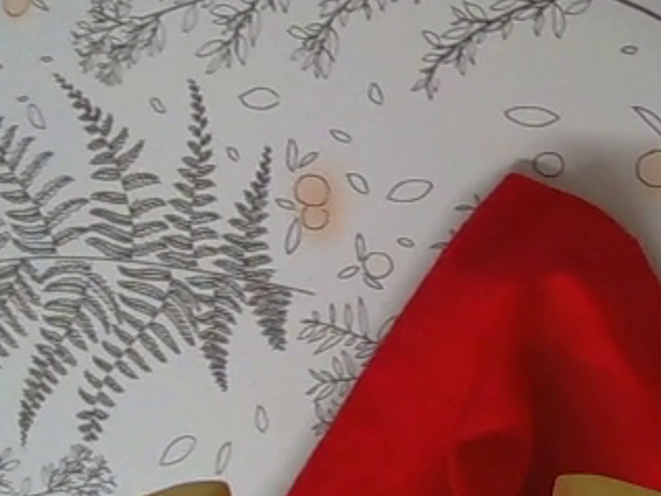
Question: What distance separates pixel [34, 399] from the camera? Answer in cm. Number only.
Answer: 23.3

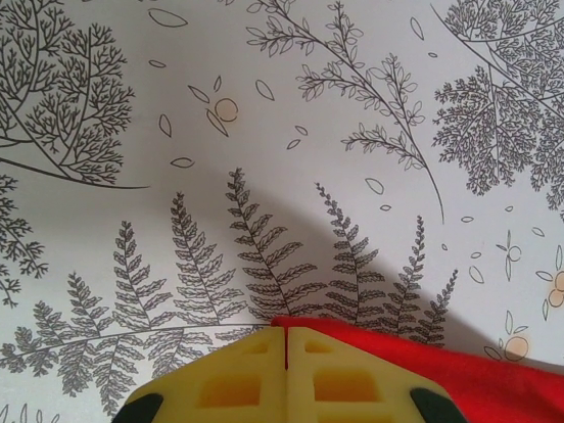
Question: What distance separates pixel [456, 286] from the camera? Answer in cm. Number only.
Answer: 15.9

